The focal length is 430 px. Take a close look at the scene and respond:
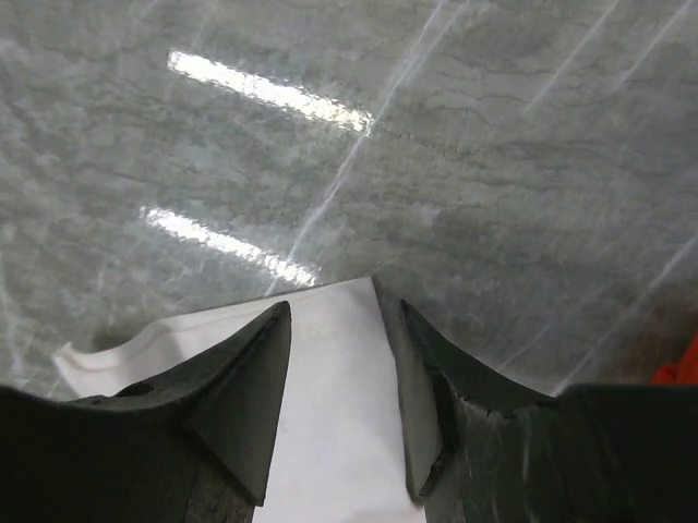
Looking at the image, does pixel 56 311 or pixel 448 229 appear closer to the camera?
pixel 448 229

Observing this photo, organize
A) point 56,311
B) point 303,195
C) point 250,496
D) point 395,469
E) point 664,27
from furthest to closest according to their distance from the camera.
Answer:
point 56,311 → point 395,469 → point 303,195 → point 664,27 → point 250,496

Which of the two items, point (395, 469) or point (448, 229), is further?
point (395, 469)

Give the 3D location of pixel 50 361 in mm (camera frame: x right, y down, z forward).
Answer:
(-166, 55, 229)

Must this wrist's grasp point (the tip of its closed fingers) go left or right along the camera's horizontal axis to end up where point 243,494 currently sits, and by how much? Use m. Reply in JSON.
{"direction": "left", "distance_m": 0.019}

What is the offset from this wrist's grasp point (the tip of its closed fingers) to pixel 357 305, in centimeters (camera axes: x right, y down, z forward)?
(0.5, 0.0, 2.6)

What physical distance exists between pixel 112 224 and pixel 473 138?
0.162 meters

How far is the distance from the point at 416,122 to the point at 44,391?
0.810 feet

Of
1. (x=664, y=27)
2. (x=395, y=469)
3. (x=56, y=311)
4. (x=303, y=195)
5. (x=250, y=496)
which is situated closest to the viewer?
(x=250, y=496)

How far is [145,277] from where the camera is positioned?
0.199m

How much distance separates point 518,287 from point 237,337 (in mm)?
102

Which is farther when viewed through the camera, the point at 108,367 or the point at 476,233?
the point at 108,367

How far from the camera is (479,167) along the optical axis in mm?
149

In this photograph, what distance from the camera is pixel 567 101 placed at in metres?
0.137

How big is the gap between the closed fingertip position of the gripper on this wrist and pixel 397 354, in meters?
0.040

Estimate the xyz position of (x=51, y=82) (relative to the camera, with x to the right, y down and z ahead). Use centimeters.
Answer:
(-13.2, -7.7, 18.4)

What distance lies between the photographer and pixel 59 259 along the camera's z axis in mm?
209

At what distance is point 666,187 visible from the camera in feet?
0.448

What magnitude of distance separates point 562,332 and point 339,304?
86 millimetres

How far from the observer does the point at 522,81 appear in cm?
13.9

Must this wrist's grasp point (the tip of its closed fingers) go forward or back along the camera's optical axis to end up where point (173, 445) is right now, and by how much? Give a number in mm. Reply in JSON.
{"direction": "back", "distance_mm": 91}

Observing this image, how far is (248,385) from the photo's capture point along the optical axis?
93 millimetres

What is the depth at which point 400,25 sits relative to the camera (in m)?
0.143

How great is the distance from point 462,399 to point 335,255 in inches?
4.28

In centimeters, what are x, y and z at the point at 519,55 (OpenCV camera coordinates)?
(5.2, -6.6, 13.7)

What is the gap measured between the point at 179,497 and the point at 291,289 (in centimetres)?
11.8

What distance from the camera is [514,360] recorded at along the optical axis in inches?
6.48
